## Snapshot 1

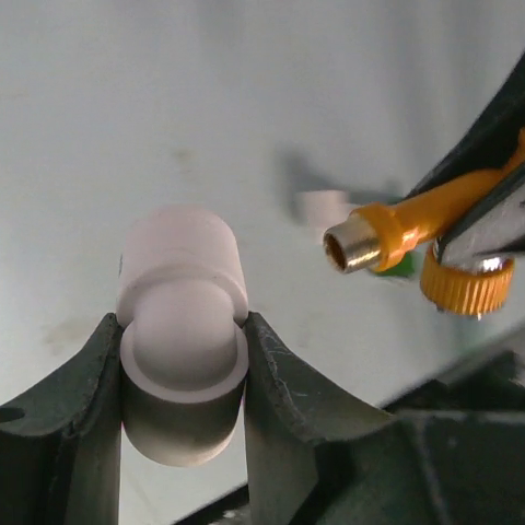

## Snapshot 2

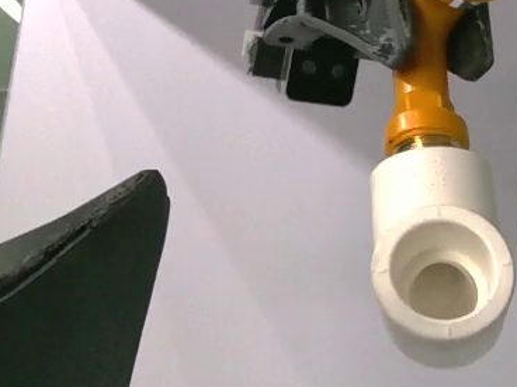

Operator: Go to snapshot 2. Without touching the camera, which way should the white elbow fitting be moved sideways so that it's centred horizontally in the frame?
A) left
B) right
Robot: A
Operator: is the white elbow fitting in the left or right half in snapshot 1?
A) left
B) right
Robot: A
